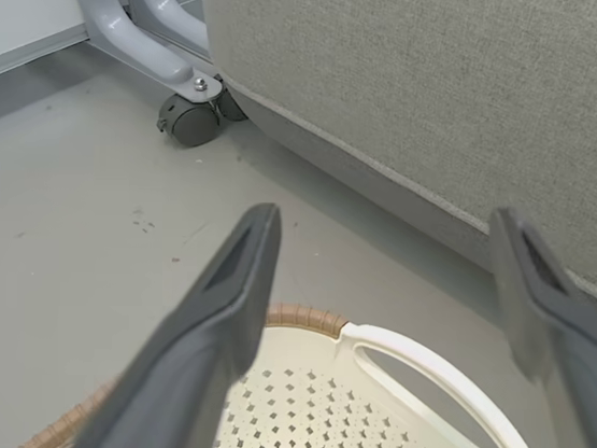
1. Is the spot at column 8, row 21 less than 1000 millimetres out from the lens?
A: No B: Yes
B: Yes
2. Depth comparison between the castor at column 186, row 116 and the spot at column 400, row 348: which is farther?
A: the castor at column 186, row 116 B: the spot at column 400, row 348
A: the castor at column 186, row 116
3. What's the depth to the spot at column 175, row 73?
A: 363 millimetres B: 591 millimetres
B: 591 millimetres
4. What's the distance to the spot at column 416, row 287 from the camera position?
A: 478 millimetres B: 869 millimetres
A: 478 millimetres
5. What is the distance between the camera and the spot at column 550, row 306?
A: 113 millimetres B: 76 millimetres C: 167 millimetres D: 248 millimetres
B: 76 millimetres
